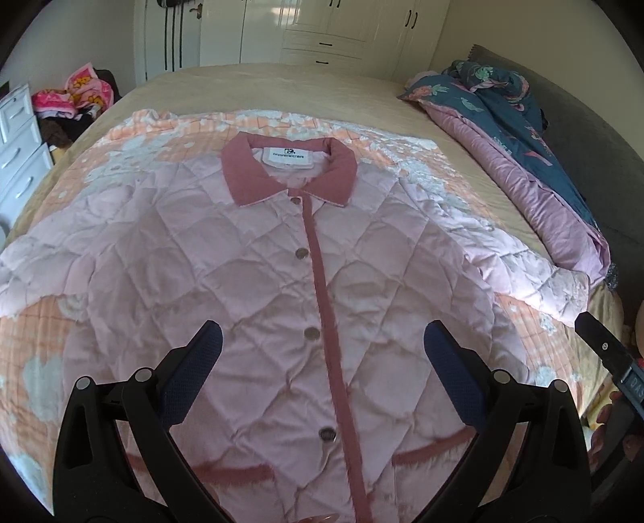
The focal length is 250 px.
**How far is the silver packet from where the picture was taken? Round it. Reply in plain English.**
I can't see the silver packet here.

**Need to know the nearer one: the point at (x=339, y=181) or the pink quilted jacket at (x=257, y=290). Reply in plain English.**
The pink quilted jacket at (x=257, y=290) is closer.

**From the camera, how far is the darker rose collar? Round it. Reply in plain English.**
Looks like 37cm.

